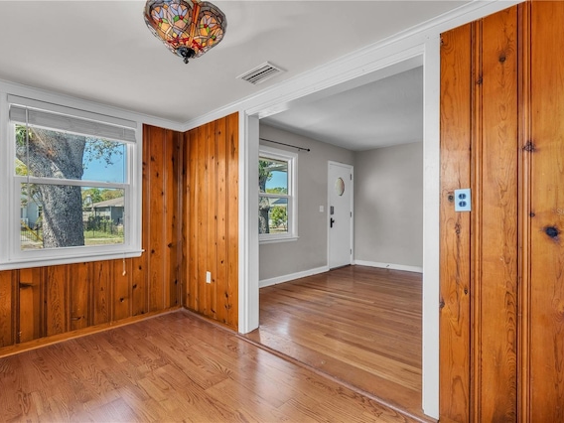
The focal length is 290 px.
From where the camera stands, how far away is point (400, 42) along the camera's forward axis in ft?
5.93

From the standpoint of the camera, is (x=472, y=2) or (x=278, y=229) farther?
(x=278, y=229)

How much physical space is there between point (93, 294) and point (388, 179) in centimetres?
511

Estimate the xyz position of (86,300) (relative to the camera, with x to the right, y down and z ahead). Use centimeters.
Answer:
(-194, 88, 283)

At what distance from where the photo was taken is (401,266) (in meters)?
5.57

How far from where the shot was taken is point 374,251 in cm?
590

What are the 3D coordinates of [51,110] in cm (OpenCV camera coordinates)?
(-212, -93, 261)

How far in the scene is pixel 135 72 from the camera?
2245mm

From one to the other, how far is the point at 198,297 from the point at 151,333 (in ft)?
2.13

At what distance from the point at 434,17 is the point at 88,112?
303 cm

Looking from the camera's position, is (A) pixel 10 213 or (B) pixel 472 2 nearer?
(B) pixel 472 2

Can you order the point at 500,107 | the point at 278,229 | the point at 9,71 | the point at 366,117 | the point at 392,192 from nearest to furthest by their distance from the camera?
the point at 500,107, the point at 9,71, the point at 366,117, the point at 278,229, the point at 392,192

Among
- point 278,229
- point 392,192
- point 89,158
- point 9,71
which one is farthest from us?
point 392,192

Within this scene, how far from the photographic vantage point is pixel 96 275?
290cm

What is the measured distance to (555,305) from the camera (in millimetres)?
1347

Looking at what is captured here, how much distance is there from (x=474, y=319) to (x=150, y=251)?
308 centimetres

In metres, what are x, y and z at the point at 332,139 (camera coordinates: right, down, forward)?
(0.87, -1.26, 5.12)

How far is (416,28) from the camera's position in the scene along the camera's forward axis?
172 cm

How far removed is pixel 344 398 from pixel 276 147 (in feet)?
11.2

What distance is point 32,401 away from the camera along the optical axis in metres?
1.78

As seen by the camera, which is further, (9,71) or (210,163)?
(210,163)

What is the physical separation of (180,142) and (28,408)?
2.81m

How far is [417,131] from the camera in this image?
4.59 m
